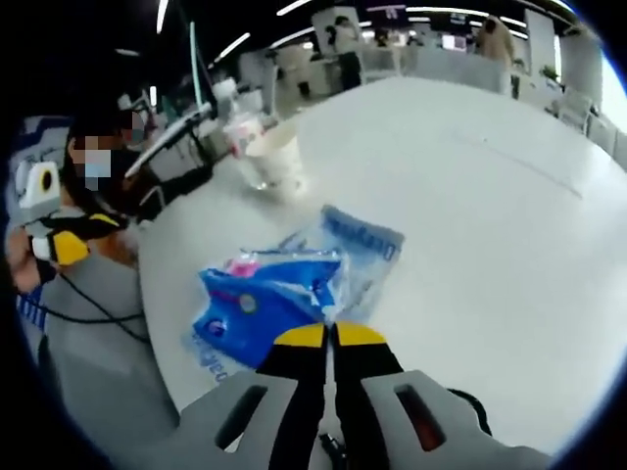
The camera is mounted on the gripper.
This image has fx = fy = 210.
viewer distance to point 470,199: 200 millimetres
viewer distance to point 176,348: 168 millimetres
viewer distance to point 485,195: 196 millimetres
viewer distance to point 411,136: 318 millimetres
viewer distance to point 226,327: 155 millimetres
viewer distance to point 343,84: 2738 millimetres
